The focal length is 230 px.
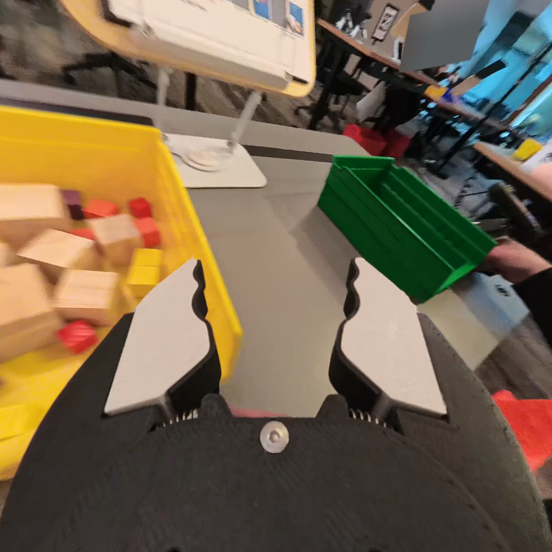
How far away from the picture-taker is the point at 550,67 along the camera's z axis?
13.855 ft

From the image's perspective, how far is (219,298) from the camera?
7.17 inches

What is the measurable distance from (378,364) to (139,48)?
397 mm

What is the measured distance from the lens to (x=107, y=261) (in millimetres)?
269

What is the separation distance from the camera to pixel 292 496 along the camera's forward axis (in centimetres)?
4.1

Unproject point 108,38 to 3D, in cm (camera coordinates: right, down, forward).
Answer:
(-18.3, -25.9, 25.3)

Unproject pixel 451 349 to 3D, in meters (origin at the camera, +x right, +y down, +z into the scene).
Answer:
(0.055, 0.023, 0.073)

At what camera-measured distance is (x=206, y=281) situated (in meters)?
0.204

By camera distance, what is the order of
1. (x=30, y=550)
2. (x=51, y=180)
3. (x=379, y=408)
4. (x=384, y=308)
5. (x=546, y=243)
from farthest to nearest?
(x=546, y=243), (x=51, y=180), (x=384, y=308), (x=379, y=408), (x=30, y=550)

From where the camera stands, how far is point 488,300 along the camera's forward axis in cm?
49.9

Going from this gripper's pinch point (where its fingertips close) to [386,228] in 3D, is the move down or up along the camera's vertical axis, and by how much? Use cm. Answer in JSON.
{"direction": "up", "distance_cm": 7.0}

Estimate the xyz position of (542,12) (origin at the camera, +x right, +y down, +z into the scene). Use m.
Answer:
(4.651, -4.611, 4.049)

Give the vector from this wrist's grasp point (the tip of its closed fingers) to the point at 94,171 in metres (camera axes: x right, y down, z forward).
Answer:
(-0.222, -0.117, 0.139)

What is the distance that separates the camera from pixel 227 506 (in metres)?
0.040

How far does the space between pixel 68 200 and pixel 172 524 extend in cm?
35.0

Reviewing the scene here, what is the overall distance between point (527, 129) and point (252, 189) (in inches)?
266.73

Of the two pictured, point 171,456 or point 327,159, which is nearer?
point 171,456

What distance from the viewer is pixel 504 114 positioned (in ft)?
14.242

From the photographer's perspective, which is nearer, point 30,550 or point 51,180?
point 30,550

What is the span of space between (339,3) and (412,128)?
1.924 metres

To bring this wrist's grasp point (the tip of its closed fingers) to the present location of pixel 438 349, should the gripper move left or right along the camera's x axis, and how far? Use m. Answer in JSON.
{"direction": "right", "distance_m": 0.050}

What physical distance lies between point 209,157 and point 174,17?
0.192m

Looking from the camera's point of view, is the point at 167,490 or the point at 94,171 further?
the point at 94,171

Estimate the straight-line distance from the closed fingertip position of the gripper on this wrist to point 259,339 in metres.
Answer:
0.162

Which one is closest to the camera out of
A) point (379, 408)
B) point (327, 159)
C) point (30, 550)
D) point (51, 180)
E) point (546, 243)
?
point (30, 550)

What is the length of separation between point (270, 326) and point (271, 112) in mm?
3174

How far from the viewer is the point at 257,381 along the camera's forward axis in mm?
249
